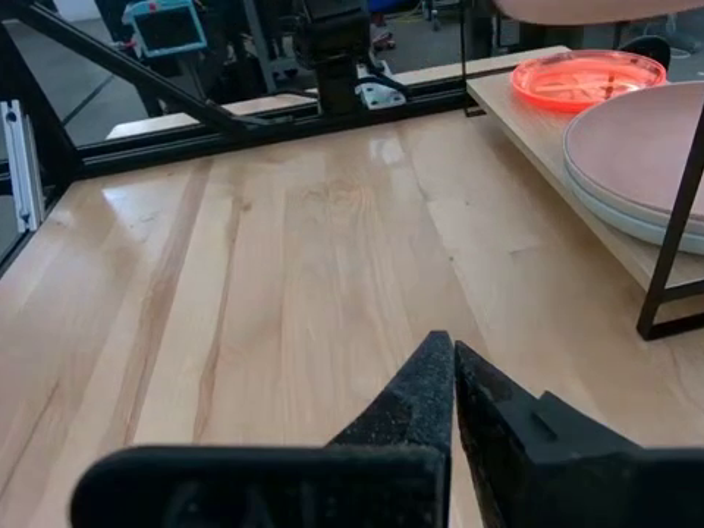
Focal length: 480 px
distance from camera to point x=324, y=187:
51 cm
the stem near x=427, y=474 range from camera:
not in frame
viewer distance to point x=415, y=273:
38 cm
